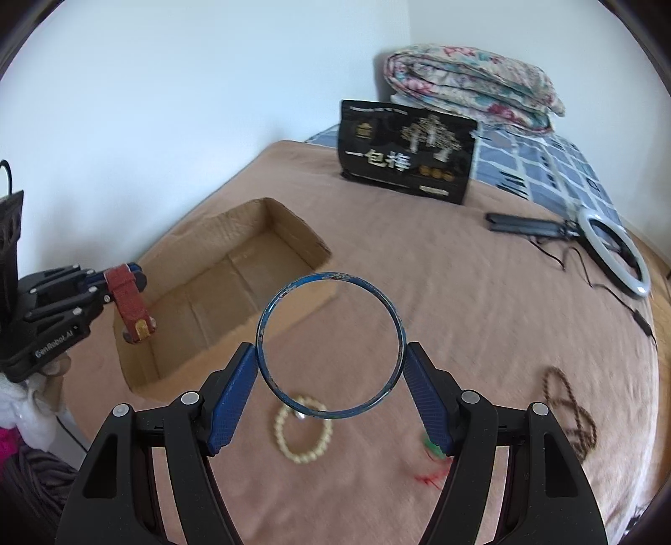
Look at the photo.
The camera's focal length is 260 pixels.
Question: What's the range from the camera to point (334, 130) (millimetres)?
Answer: 703 mm

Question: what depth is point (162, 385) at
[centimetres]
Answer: 18.7 cm

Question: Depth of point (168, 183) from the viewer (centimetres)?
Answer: 40.1 cm

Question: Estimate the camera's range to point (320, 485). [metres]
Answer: 0.174 m

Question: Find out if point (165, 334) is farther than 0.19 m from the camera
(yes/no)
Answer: yes

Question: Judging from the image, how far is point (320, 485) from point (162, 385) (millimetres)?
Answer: 169 mm

